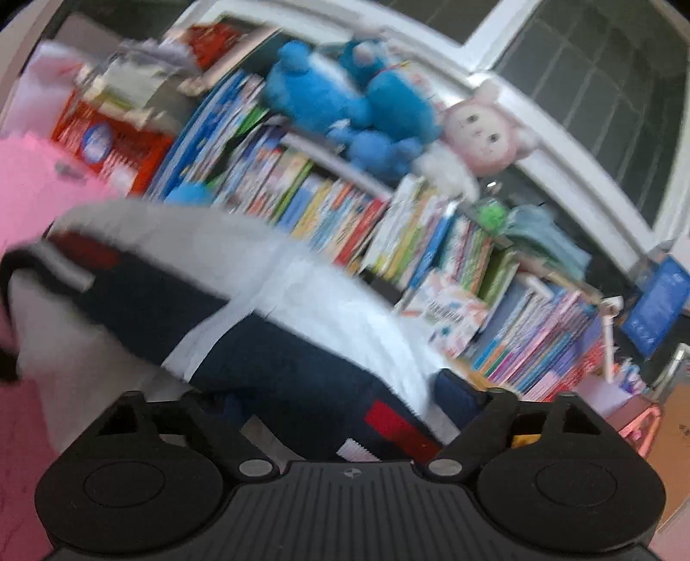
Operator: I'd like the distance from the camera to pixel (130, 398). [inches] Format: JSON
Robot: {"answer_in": 2.9}
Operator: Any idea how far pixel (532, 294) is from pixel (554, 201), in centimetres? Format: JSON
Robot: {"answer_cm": 28.4}
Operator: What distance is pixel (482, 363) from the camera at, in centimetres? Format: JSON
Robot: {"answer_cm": 52.1}
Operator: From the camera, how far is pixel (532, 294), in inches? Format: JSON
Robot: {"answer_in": 20.2}
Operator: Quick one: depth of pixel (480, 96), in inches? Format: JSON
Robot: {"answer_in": 22.6}
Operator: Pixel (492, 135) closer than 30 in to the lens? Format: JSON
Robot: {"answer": true}
